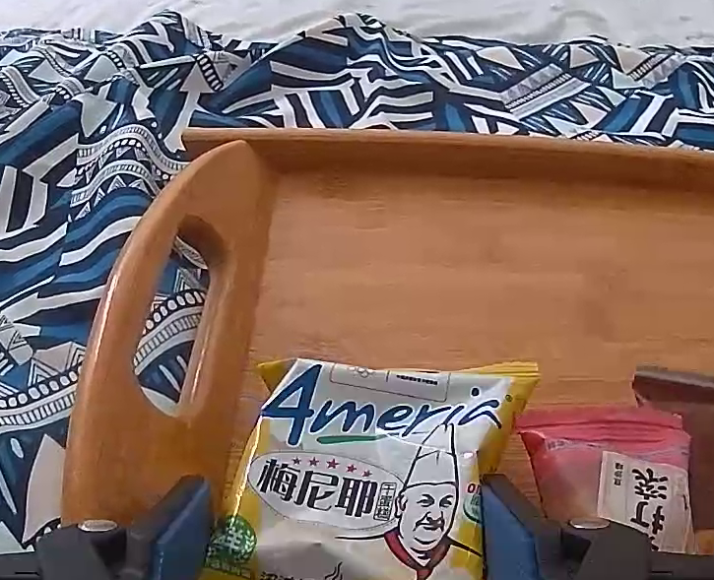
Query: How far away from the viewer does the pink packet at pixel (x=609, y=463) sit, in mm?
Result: Looks like 155 millimeters.
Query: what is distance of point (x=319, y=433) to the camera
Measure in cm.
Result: About 16.1 centimeters.
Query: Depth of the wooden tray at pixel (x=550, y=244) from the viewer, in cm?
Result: Maybe 27.2 centimeters.
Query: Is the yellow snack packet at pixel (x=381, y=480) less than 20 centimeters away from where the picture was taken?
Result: yes
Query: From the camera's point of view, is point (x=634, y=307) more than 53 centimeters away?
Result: no
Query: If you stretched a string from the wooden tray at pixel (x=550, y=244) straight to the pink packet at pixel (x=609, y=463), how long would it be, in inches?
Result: Somewhere around 5.1 inches.
